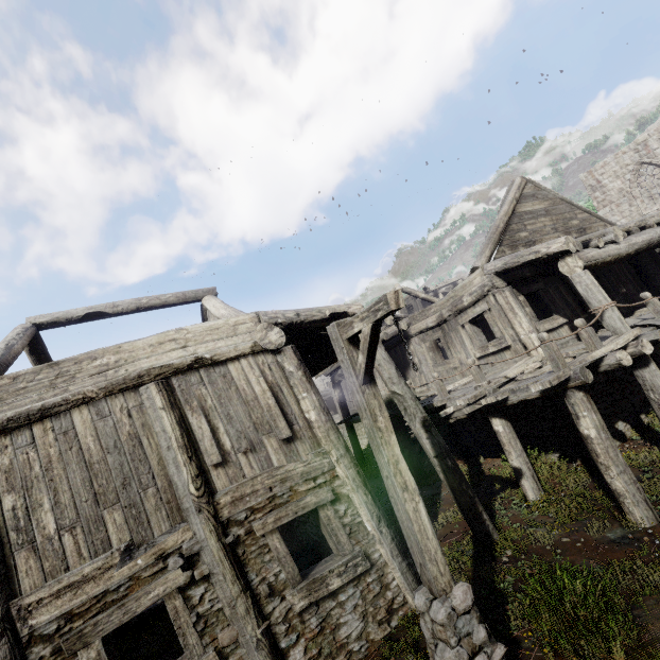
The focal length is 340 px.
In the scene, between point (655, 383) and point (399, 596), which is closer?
point (399, 596)

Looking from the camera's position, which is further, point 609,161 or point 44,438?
point 609,161

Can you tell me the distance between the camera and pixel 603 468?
19.8ft

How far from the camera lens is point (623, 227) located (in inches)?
409

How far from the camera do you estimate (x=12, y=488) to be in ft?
14.8

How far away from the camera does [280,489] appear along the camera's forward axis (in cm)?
566

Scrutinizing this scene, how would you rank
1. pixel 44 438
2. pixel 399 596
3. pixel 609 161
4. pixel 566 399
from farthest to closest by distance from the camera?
pixel 609 161
pixel 566 399
pixel 399 596
pixel 44 438

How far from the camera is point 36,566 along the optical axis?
4.30 m

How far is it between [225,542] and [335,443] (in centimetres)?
232

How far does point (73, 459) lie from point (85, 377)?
1.22 metres

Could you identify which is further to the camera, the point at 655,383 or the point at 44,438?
the point at 655,383

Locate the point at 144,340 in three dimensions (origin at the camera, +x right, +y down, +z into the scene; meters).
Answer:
(-3.19, 0.19, 5.87)

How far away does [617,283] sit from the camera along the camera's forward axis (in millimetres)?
11319

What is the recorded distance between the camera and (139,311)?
10473mm

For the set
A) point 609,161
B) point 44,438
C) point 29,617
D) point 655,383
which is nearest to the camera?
point 29,617

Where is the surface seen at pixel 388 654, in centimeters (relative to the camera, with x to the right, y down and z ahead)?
(87, 480, 496)

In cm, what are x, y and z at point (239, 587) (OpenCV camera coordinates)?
(-131, 373, 488)

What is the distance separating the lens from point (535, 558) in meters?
5.83

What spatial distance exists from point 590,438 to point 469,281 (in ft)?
19.4

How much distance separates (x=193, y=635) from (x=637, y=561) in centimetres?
628

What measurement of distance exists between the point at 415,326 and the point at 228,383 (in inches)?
373

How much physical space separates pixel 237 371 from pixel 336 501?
9.55 ft

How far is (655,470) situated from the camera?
24.1 feet
